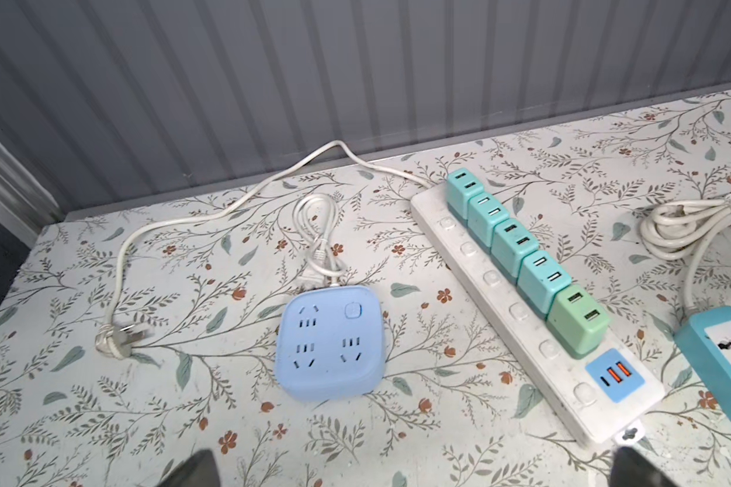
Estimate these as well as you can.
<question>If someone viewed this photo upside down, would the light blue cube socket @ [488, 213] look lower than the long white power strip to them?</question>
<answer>Yes.</answer>
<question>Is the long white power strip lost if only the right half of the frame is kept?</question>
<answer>No.</answer>
